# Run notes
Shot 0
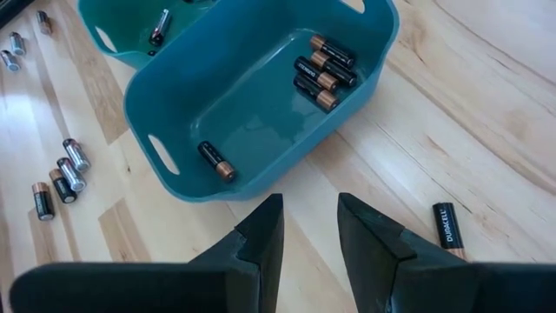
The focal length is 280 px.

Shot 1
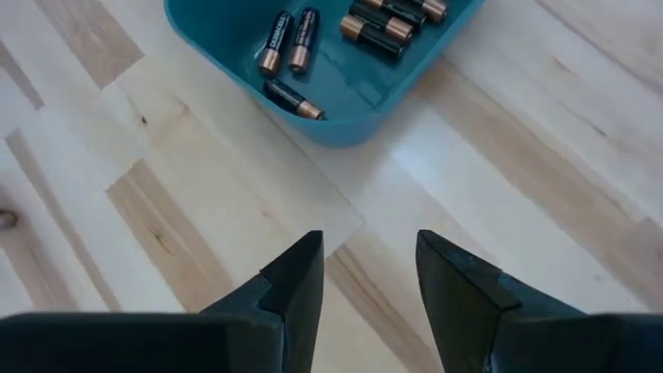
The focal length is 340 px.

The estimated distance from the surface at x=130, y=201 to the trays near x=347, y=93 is 18.1 cm.
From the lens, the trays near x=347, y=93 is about 24.3 cm away.
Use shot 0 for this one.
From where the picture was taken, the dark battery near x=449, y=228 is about 19.6 cm away.
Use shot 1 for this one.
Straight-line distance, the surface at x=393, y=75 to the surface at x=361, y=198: 9.2 cm.
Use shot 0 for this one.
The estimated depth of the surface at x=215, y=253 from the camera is 6.3 cm.
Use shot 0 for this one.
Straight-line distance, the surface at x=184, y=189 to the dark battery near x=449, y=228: 18.9 cm.
